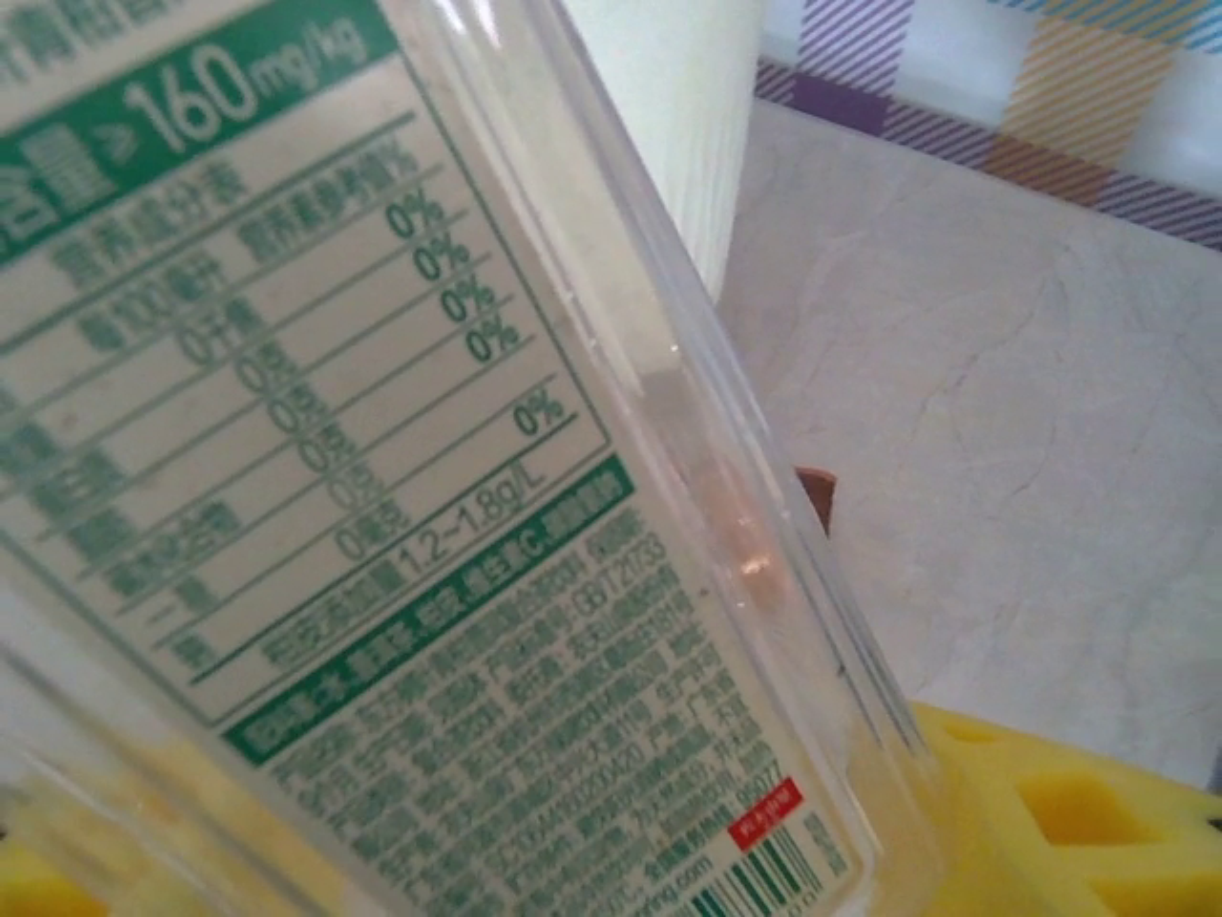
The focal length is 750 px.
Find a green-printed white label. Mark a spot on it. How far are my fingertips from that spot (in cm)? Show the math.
Where the fingertips would meet: pixel (606, 744), depth ≈ 9.3 cm
Green-printed white label: pixel (319, 467), depth ≈ 5.3 cm
Ahead = object depth - fingertip depth = 5.3 - 9.3 = -4.0 cm
Right of the fingertips ≈ -2.1 cm
Down from the fingertips ≈ -3.5 cm
Straight-line distance = √(ahead² + right² + down²) = √((-4.0)² + (-2.1)² + (-3.5)²) = 5.7 cm
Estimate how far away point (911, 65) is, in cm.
58.3
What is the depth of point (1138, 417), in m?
0.41
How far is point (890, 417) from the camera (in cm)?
42.8
